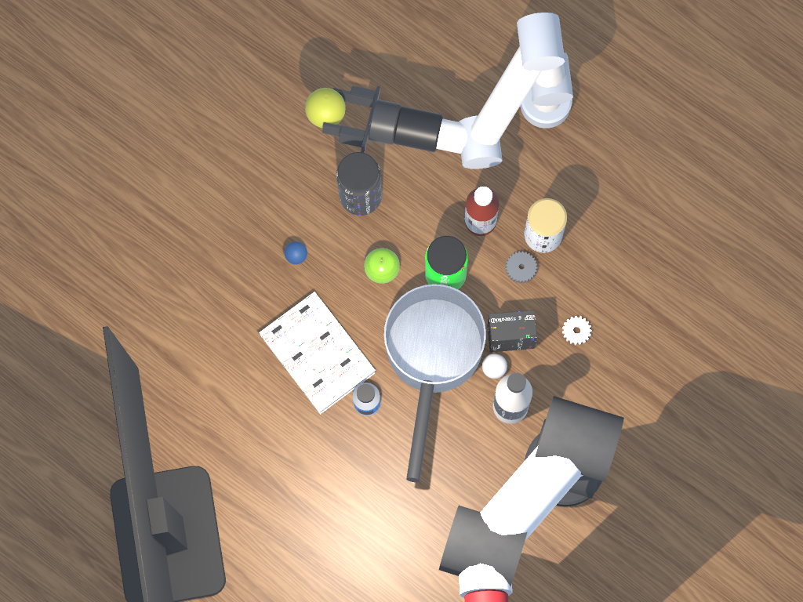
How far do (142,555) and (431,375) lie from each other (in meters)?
0.695

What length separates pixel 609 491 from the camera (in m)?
3.416

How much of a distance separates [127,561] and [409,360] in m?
0.582

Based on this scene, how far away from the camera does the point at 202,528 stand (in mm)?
3399

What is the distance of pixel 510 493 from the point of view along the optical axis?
3054 mm

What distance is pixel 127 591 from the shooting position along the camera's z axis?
11.080ft

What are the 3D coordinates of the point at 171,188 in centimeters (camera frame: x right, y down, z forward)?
(-40.1, -19.6, 353.9)

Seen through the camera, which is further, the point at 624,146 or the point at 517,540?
the point at 624,146

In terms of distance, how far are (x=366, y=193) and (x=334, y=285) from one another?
0.634ft

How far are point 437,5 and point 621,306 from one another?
632 millimetres

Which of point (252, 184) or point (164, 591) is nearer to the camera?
point (164, 591)

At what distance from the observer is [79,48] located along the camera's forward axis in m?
3.597

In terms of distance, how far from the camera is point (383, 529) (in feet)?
11.173

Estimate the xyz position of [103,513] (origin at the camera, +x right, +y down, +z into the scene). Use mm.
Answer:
(-501, 358, 3416)

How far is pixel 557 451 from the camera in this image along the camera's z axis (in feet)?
9.962

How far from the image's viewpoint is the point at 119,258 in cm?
351.3

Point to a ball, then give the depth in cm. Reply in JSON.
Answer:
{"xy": [494, 366], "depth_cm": 342.2}

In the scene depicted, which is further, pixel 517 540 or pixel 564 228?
pixel 564 228
